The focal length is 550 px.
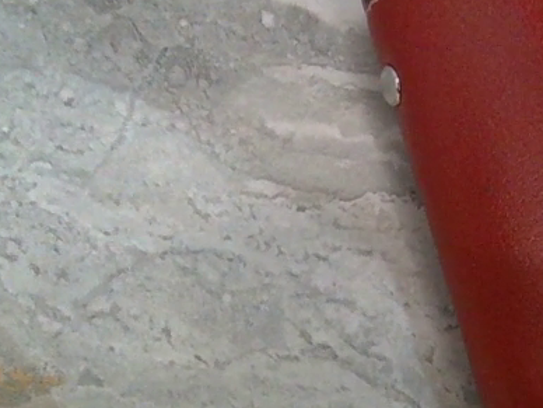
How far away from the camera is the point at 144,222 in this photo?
0.325 feet

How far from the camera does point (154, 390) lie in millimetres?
96

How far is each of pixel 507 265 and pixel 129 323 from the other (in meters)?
0.064

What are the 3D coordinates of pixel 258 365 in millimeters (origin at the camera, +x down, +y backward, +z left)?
(29, -97, 2)

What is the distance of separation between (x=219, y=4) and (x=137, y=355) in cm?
6.4

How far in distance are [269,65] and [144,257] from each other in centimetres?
4.1

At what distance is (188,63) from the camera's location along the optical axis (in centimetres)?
10.2

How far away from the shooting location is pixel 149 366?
0.315 ft

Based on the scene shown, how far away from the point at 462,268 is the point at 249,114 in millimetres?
46

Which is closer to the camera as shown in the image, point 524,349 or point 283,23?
point 524,349

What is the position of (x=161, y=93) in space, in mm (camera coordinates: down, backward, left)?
(-19, -101, 19)

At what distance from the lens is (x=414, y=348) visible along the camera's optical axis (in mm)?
97

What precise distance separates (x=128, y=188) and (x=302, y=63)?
1.51 inches

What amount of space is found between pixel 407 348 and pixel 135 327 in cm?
4.9

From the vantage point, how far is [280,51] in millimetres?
103

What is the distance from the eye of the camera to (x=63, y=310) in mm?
97

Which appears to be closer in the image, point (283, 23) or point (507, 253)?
point (507, 253)

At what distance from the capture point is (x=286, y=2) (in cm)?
10.4

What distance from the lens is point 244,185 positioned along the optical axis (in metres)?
0.100

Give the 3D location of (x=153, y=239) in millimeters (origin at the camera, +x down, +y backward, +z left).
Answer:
(6, -99, 20)
